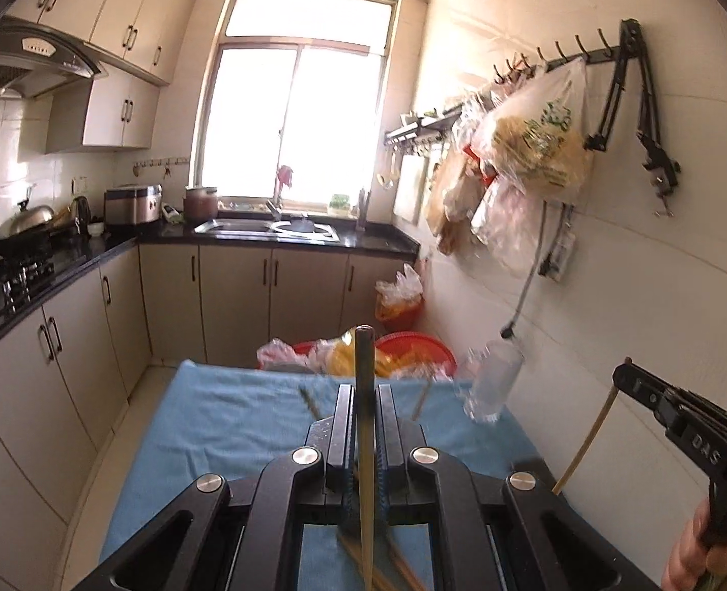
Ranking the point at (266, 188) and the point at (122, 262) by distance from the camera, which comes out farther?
The point at (266, 188).
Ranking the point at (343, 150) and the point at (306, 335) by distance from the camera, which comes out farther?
The point at (343, 150).
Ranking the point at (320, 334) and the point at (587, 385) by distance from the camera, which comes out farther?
The point at (320, 334).
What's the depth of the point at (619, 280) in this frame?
0.46 m.
